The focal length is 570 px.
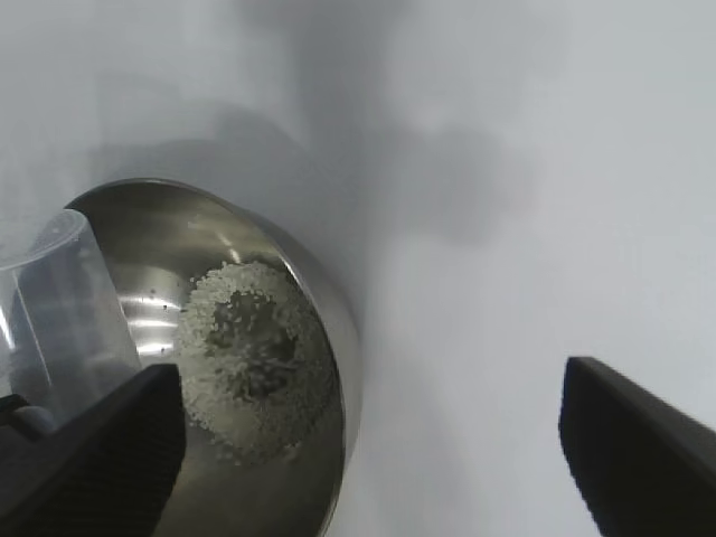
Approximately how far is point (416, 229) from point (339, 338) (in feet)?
0.28

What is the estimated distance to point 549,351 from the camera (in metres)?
0.29

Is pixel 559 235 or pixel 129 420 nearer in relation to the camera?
pixel 129 420

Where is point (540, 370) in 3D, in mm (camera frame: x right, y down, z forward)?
(90, 58, 290)

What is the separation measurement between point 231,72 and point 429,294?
17.9 centimetres

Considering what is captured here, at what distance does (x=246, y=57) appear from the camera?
0.34m

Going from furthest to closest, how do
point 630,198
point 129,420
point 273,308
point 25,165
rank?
point 25,165 → point 273,308 → point 630,198 → point 129,420

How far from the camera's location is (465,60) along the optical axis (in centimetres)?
30.0

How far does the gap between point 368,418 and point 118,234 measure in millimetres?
168

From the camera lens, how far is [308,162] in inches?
13.03

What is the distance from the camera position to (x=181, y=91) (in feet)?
1.18

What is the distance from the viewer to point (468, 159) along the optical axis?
300 millimetres

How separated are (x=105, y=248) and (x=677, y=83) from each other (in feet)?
0.97

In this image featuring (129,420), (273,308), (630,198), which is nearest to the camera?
(129,420)

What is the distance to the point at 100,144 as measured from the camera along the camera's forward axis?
1.252 feet

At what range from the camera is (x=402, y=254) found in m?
0.31

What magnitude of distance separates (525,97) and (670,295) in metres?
0.12

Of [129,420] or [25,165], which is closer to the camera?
[129,420]

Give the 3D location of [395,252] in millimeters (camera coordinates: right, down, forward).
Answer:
(19, -2, 315)

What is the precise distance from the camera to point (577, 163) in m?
0.28

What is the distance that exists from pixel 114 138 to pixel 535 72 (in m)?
0.26

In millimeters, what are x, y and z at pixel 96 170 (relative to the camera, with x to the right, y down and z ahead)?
(-175, -57, 383)

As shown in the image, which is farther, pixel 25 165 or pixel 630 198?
pixel 25 165
